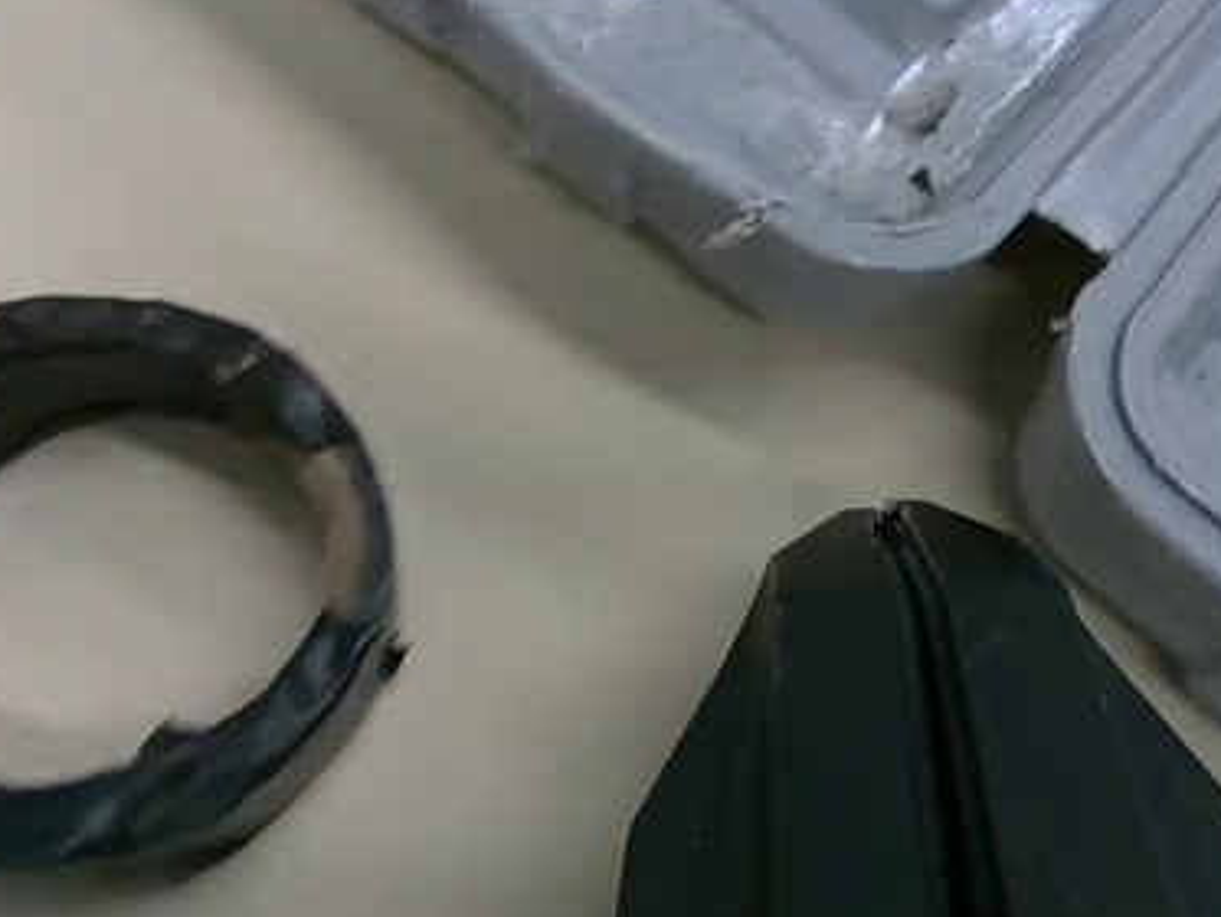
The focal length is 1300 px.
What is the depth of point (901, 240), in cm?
10.5
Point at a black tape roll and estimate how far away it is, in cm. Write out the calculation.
Position in the image: (31, 368)
Endpoints: (73, 299), (73, 862)
Span in pixels = 862 - 299 = 563 px
Real span ≈ 4.1 cm
Distance from the camera = focal length · real span / span in pixels = 1300 · 4.1 / 563 = 9.5 cm
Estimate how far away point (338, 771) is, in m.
0.10
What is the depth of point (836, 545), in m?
0.09
